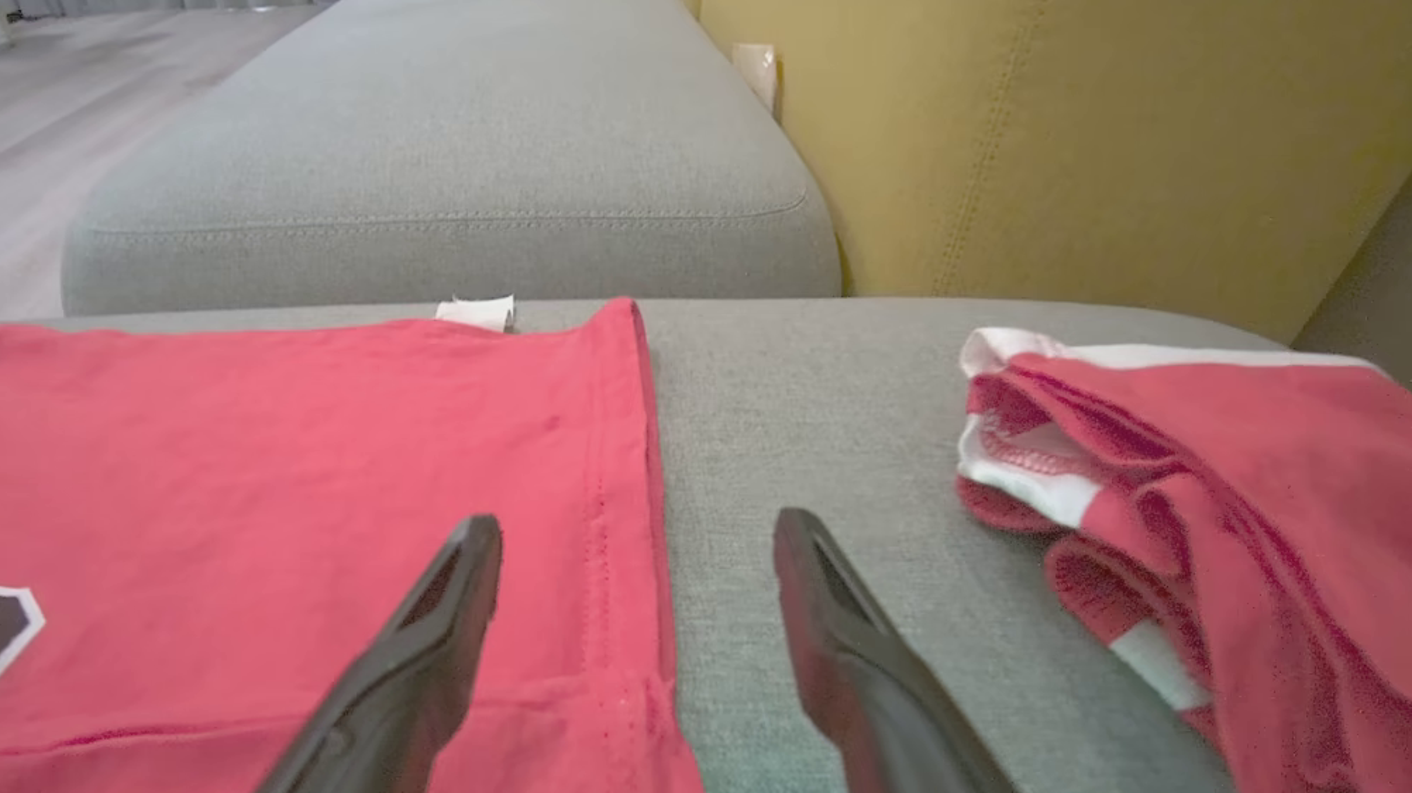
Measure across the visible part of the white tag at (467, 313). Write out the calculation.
Physical size ≈ 3.0 cm
Opposite edges: (436, 313), (513, 313)
Size in the image = 513 - 436 = 77 px
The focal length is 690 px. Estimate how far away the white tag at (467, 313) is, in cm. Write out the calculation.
Distance = focal length × physical size / size in the image = 690 × 3.0 / 77 = 26.9 cm
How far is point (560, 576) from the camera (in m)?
0.156
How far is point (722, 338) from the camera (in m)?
0.266
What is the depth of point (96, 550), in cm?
16.7
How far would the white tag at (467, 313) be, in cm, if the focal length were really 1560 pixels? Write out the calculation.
Distance = focal length × physical size / size in the image = 1560 × 3.0 / 77 = 60.8 cm
